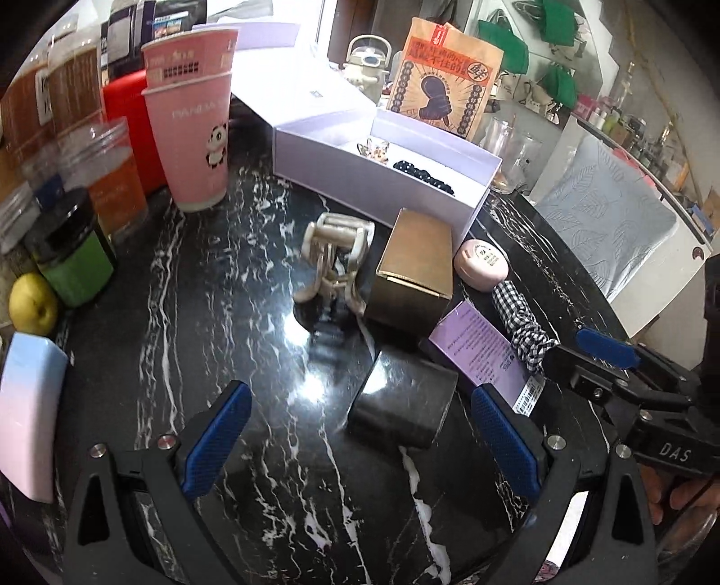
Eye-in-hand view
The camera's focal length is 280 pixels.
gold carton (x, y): x=416, y=266
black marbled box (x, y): x=403, y=398
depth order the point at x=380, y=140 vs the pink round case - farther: the point at x=380, y=140
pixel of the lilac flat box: x=477, y=356
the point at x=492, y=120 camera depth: 31.3 centimeters
